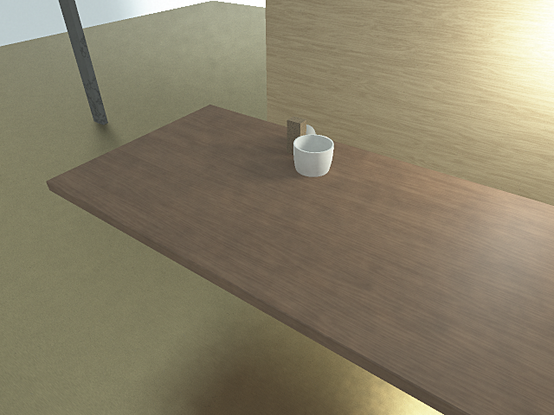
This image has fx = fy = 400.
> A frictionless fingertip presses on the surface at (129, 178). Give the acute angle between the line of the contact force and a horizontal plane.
Around 90°.
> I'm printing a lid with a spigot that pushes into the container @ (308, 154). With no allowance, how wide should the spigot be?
Around 9.2 centimetres.
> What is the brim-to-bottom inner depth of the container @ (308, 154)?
Around 6.5 centimetres.
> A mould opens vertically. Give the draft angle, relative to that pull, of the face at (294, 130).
Around 0°.
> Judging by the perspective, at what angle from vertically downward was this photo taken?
Around 53°.
